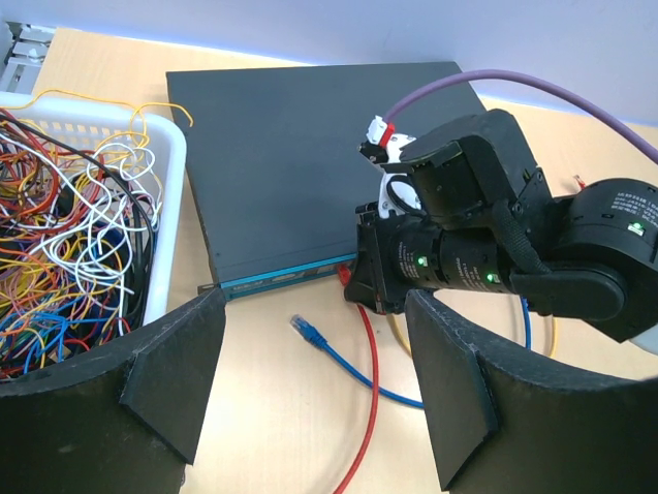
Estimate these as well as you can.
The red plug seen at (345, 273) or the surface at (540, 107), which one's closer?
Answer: The red plug seen at (345, 273) is nearer the lens.
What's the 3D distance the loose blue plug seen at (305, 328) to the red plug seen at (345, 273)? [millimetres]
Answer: It comes to 76 millimetres.
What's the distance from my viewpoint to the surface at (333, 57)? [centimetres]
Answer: Close to 60.8 centimetres.
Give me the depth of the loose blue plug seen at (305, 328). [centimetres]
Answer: About 41.5 centimetres.
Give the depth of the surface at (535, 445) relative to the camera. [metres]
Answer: I'd say 0.060 metres.
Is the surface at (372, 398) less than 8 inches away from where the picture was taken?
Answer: No
